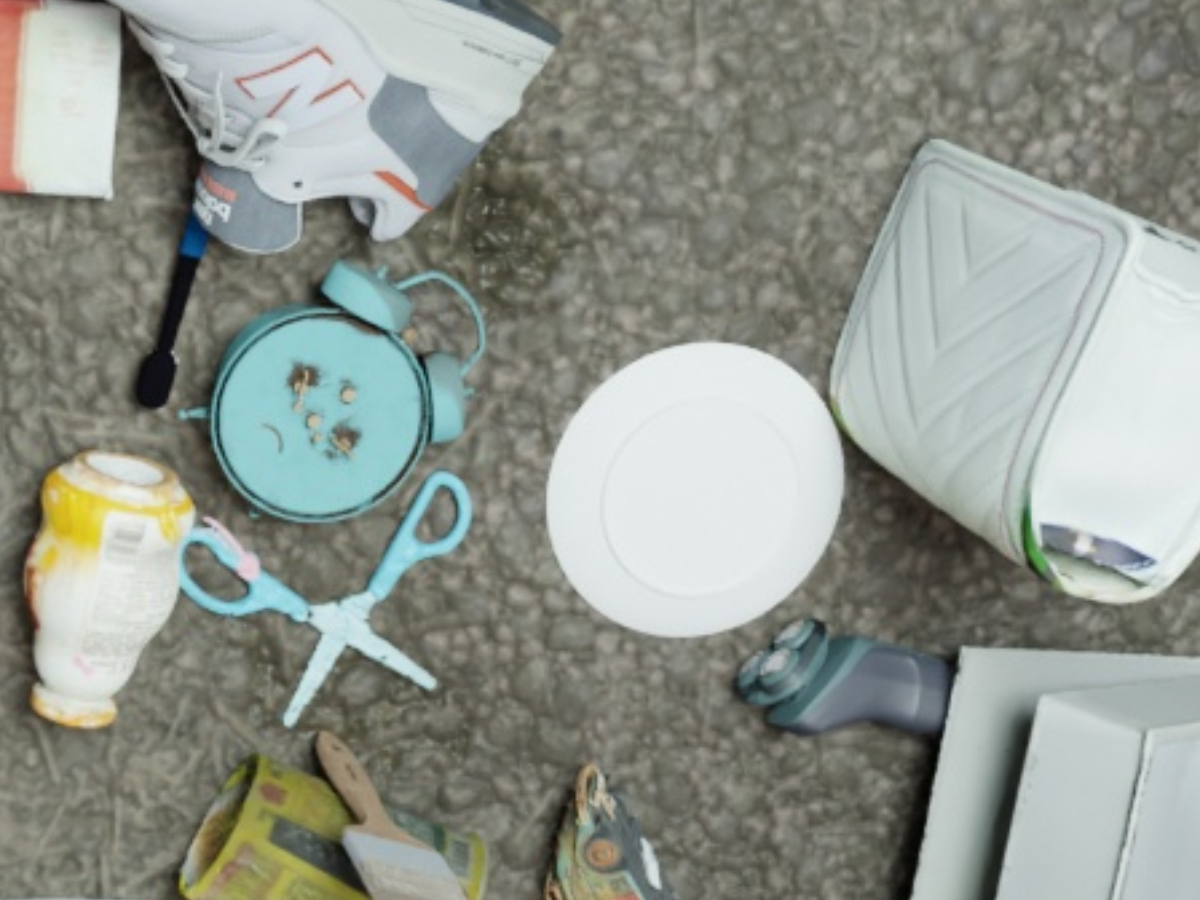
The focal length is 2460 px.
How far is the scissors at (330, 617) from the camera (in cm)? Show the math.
Edges: (178, 583), (471, 526)
Physical size across the line of sight ≈ 12.8 cm
Size in pixels = √((471 - 178)² + (583 - 526)²) = 298 px
Depth = focal length × physical size / size in pixels = 2460 × 12.8 / 298 = 105.7 cm
